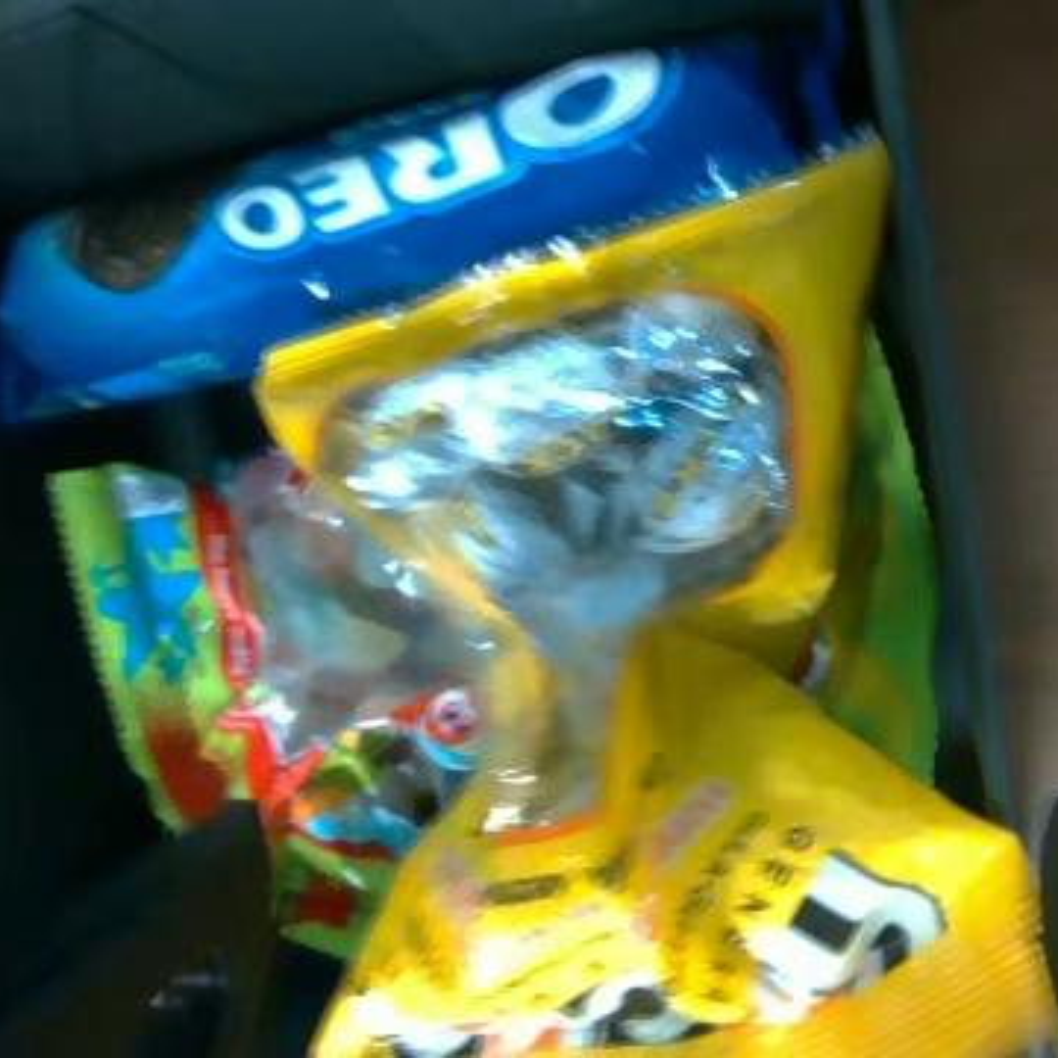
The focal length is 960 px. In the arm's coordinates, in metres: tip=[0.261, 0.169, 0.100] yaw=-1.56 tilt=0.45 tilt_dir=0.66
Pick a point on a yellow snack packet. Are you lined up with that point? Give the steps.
Yellow snack packet: at (780, 909)
Going straight down, the gripper lands at: (741, 731)
Gap right in the picture ≈ 0.008 m
Gap up in the picture ≈ -0.021 m
Picture right, in the arm's axes = (cos(yaw), sin(yaw)) = (cos(-1.56), sin(-1.56)) = (0.011, -1.000)
Picture up, in the arm's axes = (-sin(yaw), cos(yaw)) = (1.000, 0.011)
Move = gap right · picture right + gap up · picture up = 0.008 · (0.011, -1.000) + (-0.021) · (1.000, 0.011) = (-0.021, -0.008) m
New position = tip + move = (0.261, 0.169) + (-0.021, -0.008) = (0.240, 0.161) m
Length of the move = √((-0.021)² + (-0.008)²) = 0.022 m
Lined up (within 0.02 m)? 0.022 ≥ 0.02, so no
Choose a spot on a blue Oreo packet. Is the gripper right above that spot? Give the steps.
Blue Oreo packet: at (177, 277)
Going straight down, the gripper lands at: (741, 731)
Gap right in the picture ≈ -0.114 m
Gap up in the picture ≈ 0.076 m
Picture right, in the arm's axes = (cos(yaw), sin(yaw)) = (cos(-1.56), sin(-1.56)) = (0.011, -1.000)
Picture up, in the arm's axes = (-sin(yaw), cos(yaw)) = (1.000, 0.011)
Move = gap right · picture right + gap up · picture up = -0.114 · (0.011, -1.000) + 0.076 · (1.000, 0.011) = (0.075, 0.115) m
New position = tip + move = (0.261, 0.169) + (0.075, 0.115) = (0.336, 0.284) m
Length of the move = √(0.075² + 0.115²) = 0.137 m
Lined up (within 0.02 m)? 0.137 ≥ 0.02, so no
